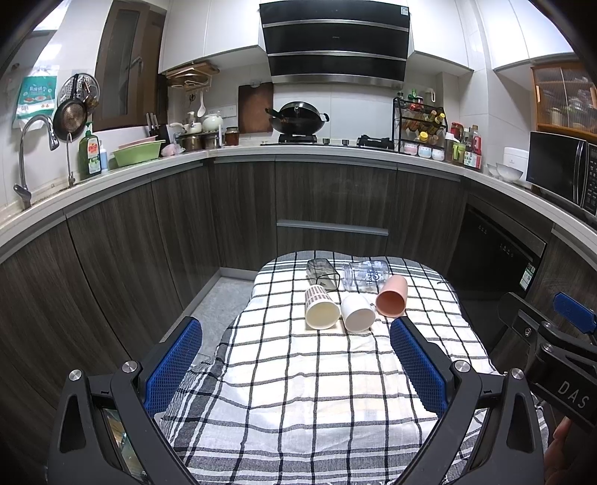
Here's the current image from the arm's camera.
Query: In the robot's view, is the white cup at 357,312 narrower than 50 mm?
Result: no
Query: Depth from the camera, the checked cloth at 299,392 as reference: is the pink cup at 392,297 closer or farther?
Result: farther
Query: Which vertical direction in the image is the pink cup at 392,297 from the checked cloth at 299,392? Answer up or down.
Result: up
